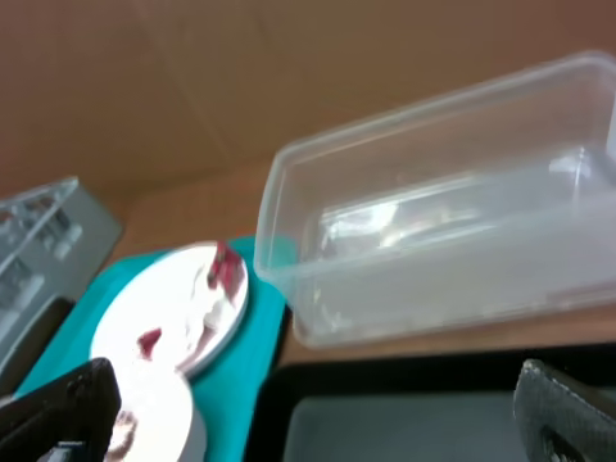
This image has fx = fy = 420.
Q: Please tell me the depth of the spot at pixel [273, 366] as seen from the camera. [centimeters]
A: 37.7 cm
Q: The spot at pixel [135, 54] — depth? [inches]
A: 23.0 in
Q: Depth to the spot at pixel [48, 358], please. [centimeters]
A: 48.5 cm
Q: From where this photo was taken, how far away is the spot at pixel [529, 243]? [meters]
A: 0.277 m
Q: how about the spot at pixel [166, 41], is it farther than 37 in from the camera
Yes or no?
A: no
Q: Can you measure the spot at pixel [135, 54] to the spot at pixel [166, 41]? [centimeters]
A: 5.3 cm
